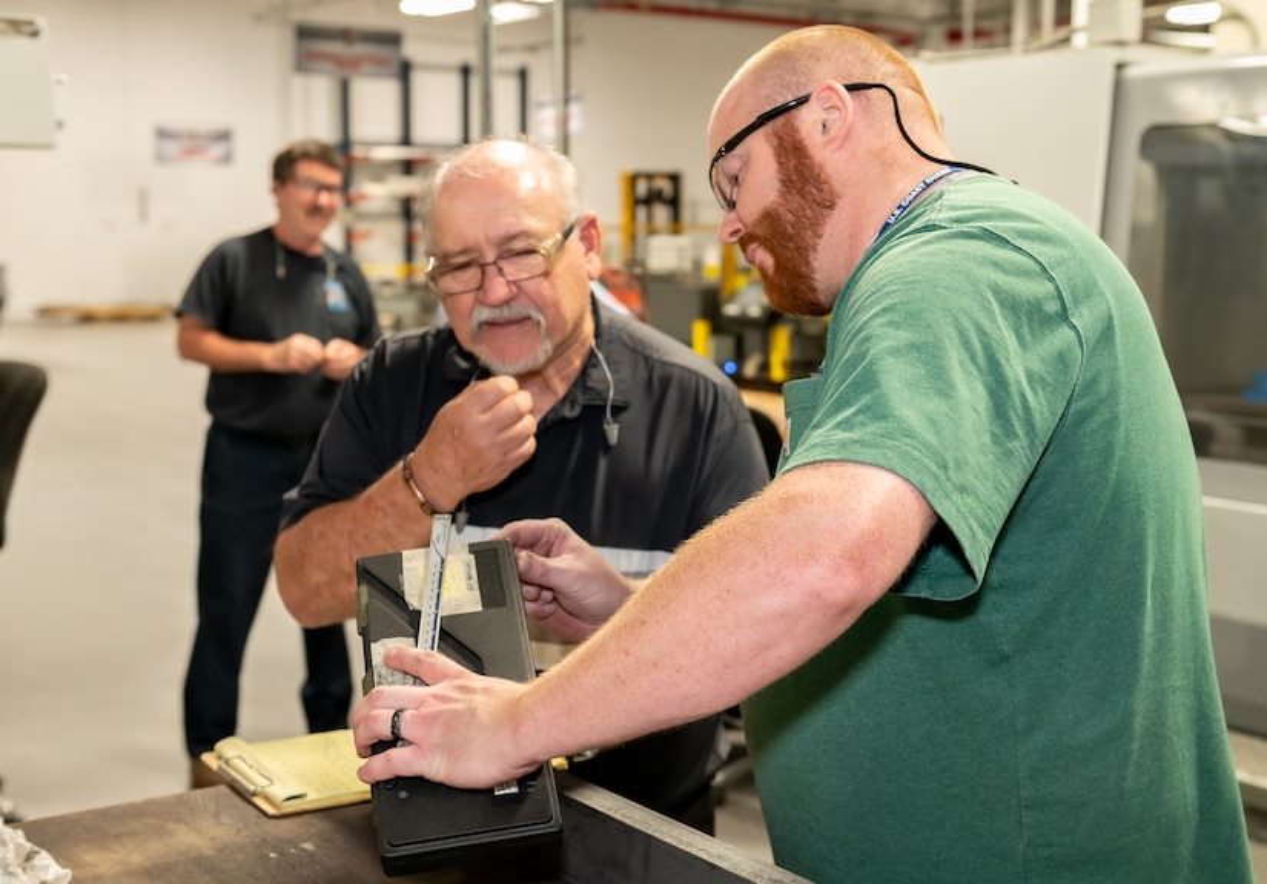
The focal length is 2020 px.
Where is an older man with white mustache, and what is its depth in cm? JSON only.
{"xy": [527, 422], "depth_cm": 228.6}
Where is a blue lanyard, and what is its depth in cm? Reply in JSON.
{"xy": [914, 195], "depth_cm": 181.6}
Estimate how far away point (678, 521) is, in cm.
240.6
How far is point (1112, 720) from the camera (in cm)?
175.8
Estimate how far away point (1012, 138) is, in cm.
307.4
